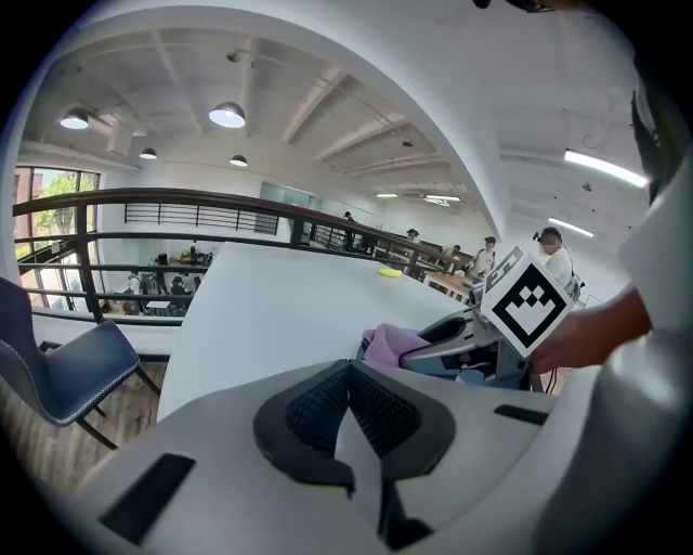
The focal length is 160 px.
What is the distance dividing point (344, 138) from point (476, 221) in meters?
5.137

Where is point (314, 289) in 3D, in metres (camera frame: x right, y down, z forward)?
(-0.087, 0.030, 0.444)

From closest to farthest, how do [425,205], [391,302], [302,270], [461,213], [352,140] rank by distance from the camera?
[391,302], [302,270], [352,140], [461,213], [425,205]

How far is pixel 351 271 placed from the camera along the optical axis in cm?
73.8

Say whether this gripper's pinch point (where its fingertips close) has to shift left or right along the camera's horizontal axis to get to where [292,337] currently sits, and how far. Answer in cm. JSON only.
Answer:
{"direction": "left", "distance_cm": 9.2}

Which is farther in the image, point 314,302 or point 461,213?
point 461,213

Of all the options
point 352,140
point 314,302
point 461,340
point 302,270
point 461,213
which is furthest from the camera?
point 461,213

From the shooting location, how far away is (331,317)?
0.335 m

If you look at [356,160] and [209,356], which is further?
[356,160]

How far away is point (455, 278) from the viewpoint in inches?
72.96

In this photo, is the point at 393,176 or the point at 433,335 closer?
the point at 433,335

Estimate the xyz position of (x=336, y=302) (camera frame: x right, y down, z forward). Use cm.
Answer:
(-2.5, 5.9, 40.2)

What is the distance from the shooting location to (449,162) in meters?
1.630

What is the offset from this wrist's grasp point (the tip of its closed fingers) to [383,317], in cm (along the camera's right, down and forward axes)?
(8.5, 4.0, 28.1)

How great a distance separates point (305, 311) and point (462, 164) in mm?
2510

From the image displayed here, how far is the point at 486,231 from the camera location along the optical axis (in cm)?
445.2

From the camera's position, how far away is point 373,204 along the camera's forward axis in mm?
6605

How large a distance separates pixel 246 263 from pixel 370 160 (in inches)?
238.31

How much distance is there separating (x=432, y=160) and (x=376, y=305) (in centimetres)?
487.4

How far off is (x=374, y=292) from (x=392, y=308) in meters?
0.107

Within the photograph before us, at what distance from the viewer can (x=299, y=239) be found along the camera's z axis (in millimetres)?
962

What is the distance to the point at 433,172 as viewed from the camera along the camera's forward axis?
4102 millimetres

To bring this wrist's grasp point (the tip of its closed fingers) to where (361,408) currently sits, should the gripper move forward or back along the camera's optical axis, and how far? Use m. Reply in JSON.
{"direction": "back", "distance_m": 0.021}

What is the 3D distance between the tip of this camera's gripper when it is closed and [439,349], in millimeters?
110

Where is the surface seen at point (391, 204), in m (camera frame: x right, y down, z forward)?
(1.856, -3.065, 6.234)

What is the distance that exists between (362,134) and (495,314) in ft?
16.633

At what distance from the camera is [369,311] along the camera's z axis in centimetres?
40.3
